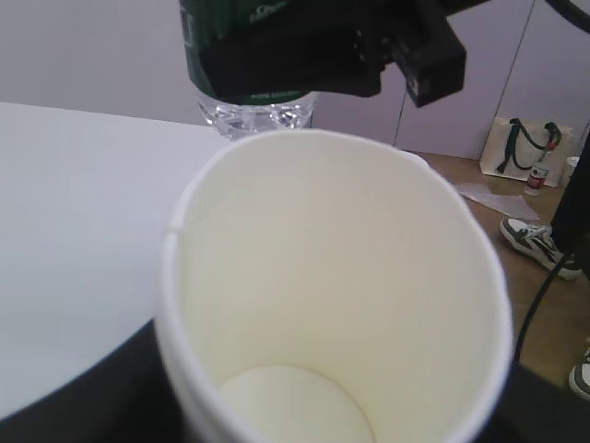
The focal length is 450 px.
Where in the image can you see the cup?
(332,287)

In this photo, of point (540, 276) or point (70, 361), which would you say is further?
point (540, 276)

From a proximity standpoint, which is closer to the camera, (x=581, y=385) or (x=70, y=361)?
(x=70, y=361)

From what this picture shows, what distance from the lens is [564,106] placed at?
194.8 cm

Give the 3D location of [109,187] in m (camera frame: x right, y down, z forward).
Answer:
(-0.165, -0.017, 0.404)

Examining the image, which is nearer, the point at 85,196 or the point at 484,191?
the point at 85,196

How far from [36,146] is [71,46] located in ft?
1.37

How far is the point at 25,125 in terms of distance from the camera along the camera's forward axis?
484mm

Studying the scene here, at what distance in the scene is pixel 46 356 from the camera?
26.0 centimetres

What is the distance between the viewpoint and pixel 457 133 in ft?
6.76

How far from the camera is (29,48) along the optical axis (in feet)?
2.24

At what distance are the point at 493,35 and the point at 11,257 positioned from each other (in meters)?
1.92

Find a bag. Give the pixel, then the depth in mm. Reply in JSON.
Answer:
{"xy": [521, 149], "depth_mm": 1990}

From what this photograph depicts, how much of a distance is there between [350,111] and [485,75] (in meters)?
0.57

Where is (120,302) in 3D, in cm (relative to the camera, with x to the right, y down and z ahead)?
(-11.4, 6.2, 29.7)

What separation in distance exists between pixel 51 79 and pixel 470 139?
1.78m

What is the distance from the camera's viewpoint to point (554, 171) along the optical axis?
2012 millimetres

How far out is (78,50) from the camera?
80.7 centimetres

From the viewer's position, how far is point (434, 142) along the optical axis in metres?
2.10
